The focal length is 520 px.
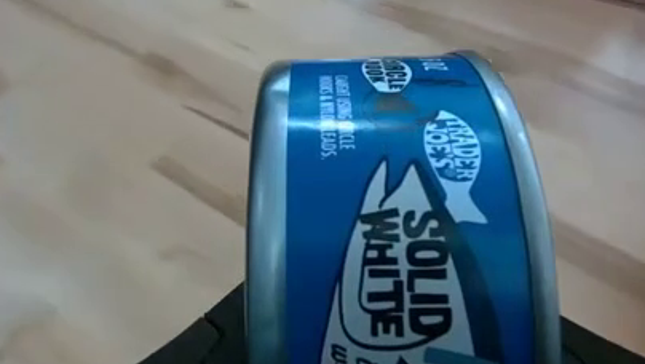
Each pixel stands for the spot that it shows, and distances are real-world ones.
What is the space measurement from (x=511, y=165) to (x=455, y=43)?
0.28 meters

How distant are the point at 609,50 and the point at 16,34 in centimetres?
39.2

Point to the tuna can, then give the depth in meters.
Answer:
(398, 273), 0.055 meters

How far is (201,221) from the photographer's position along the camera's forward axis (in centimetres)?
27.6

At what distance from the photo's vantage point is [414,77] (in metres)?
0.07

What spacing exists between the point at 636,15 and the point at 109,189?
32.7 centimetres

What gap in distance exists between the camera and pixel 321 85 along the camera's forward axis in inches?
2.79

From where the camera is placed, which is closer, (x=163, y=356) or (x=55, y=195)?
(x=163, y=356)

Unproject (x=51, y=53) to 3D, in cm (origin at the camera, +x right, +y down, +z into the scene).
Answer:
(-18.5, -8.8, 35.5)

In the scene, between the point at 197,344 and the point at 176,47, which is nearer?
the point at 197,344

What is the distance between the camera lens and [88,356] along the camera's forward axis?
0.25 metres

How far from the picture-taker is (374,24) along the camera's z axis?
33.3 cm

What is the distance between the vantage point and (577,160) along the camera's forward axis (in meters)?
0.27

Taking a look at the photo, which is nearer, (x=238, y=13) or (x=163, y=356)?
(x=163, y=356)

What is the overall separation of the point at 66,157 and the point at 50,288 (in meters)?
0.08

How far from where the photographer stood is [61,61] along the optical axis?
1.148 ft

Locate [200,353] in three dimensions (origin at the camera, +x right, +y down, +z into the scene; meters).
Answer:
(-0.015, 0.021, 0.064)

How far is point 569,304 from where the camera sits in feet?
0.76
